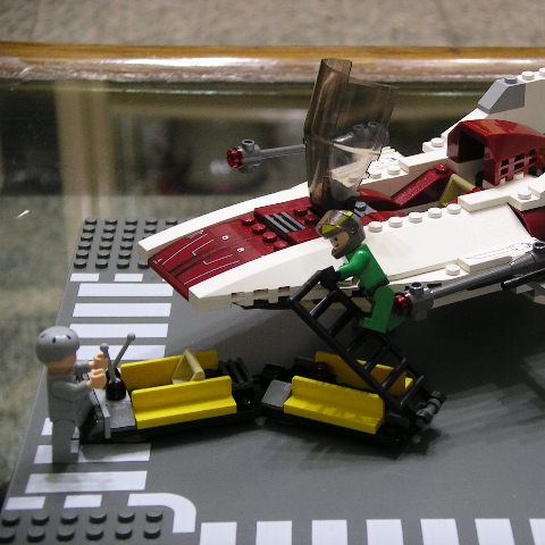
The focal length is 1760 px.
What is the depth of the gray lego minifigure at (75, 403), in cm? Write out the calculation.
Opposite edges: (54, 325), (75, 461)
True size ≈ 4.2 cm
Apparent size = √((75 − 54)² + (461 − 325)²) = 138 px
Distance = focal length × true size / apparent size = 1760 × 4.2 / 138 = 53.6 cm
